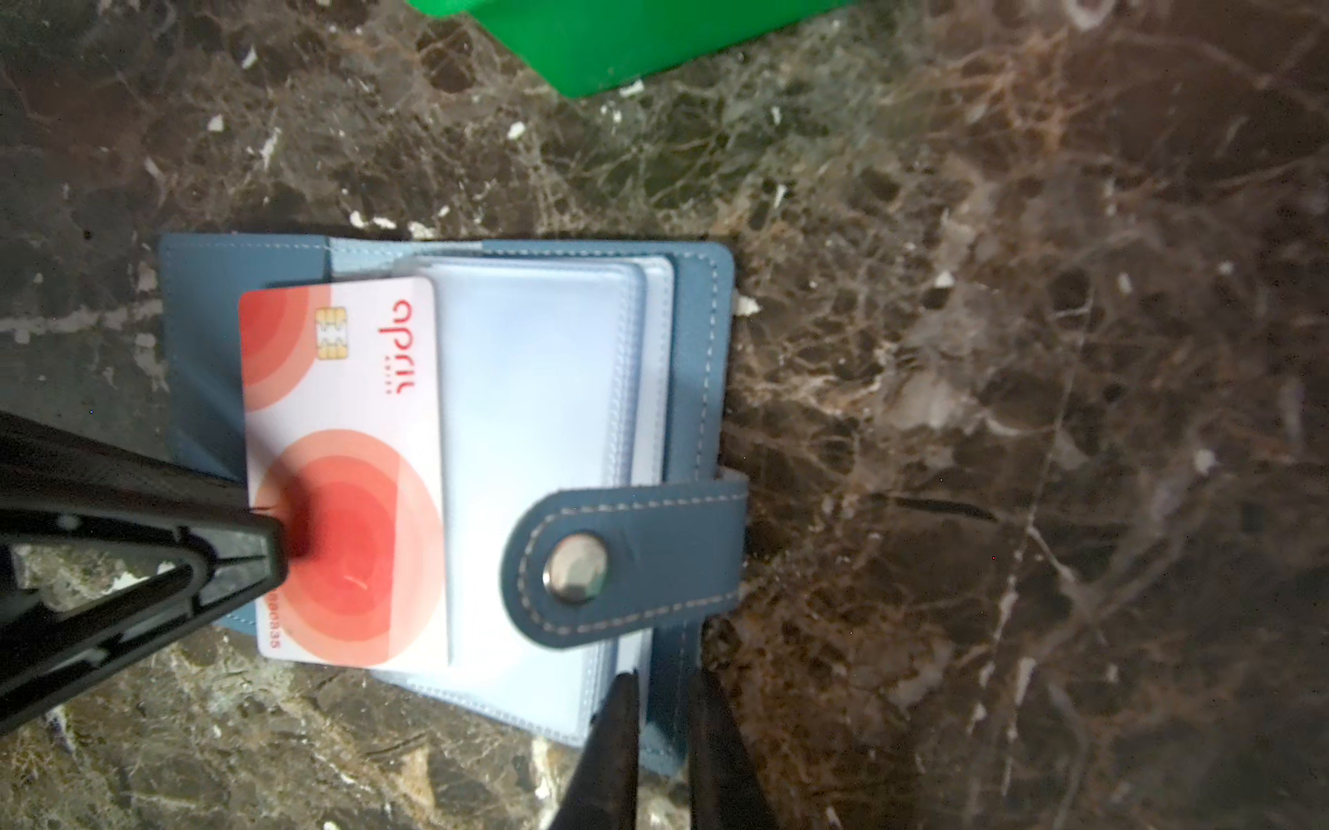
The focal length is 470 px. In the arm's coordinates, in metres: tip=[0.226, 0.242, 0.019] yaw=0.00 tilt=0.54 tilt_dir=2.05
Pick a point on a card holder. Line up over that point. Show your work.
Card holder: pixel (662, 526)
Spot straight below the gripper: (667, 680)
Offset right in the image ≈ 0.003 m
Offset up in the image ≈ 0.034 m
Image right, in the arm's axes = (cos(yaw), sin(yaw)) = (cos(0.00), sin(0.00)) = (1.000, 0.000)
Image up, in the arm's axes = (-sin(yaw), cos(yaw)) = (0.000, 1.000)
Move = offset right · image right + offset up · image up = 0.003 · (1.000, 0.000) + 0.034 · (0.000, 1.000) = (0.003, 0.034) m
Target = tip + move = (0.226, 0.242) + (0.003, 0.034) = (0.229, 0.276) m
Distance to move = √(0.003² + 0.034²) = 0.034 m
Already lined up (within 0.02 m)? 0.034 ≥ 0.02, so no
